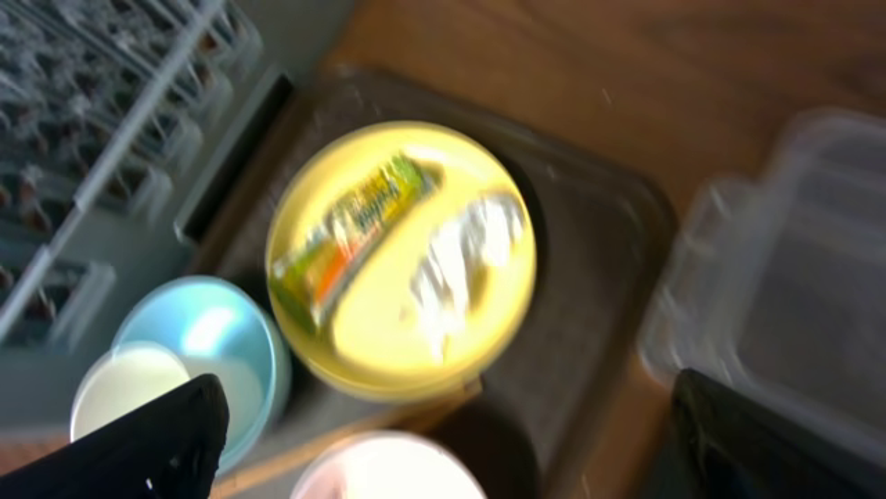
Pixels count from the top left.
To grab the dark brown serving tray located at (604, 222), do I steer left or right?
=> right
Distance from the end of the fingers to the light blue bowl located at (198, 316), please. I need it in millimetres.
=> around 281 millimetres
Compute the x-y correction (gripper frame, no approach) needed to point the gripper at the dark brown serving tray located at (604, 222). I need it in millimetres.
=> 110 millimetres right; 40 millimetres down
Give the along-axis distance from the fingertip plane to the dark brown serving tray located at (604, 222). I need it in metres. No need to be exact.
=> around 0.21 metres
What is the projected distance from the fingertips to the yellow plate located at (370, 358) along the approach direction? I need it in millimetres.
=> around 176 millimetres
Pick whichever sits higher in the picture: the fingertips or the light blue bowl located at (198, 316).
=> the light blue bowl located at (198, 316)
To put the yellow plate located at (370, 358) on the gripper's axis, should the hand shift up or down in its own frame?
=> down
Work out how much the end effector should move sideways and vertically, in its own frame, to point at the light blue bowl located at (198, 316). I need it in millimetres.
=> 172 millimetres left; 105 millimetres down
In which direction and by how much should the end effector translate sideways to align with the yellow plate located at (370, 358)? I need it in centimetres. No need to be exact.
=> 5 centimetres left
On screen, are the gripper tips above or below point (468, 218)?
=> below
